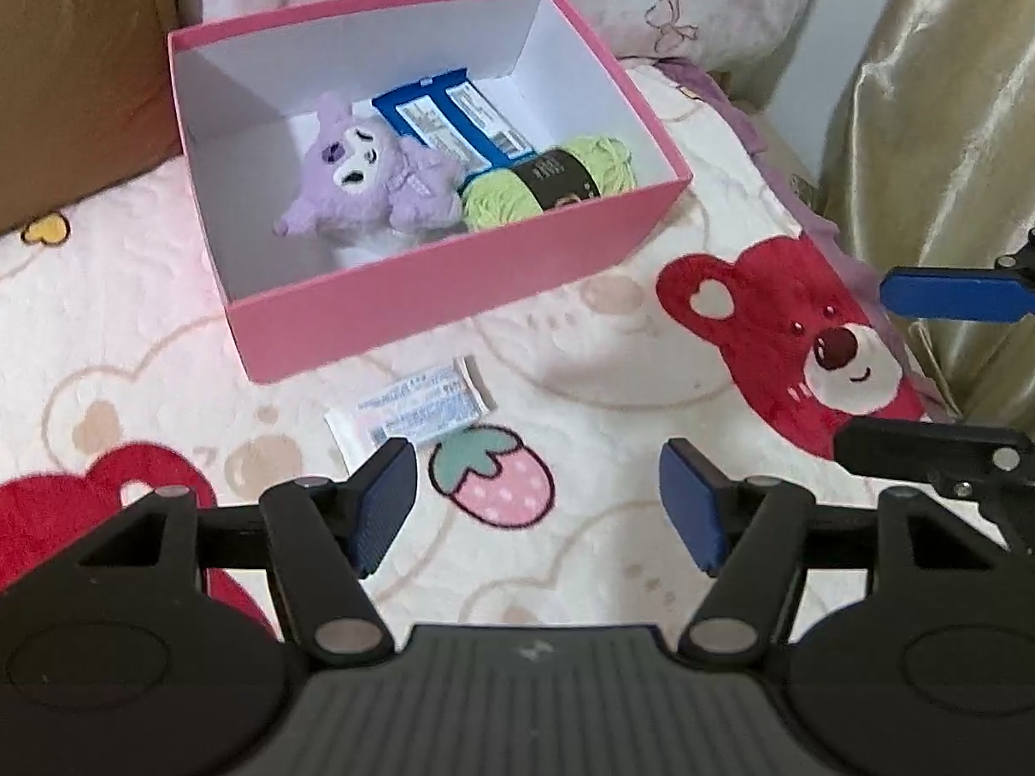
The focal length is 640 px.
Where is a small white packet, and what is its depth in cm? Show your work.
Position in the image: (412, 413)
Edges: (337, 446), (480, 383)
Apparent size = sqrt((480 - 337)^2 + (446 - 383)^2) = 156 px
Real size: about 9.3 cm
Depth = focal length * real size / apparent size = 640 * 9.3 / 156 = 38.2 cm
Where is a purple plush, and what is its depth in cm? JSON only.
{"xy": [363, 176], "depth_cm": 36.3}
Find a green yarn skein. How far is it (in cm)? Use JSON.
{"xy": [551, 176], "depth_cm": 40.1}
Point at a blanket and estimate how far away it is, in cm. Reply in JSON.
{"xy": [56, 375], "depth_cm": 31.4}
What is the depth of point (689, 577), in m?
0.369
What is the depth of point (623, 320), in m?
0.451
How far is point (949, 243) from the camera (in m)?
0.748
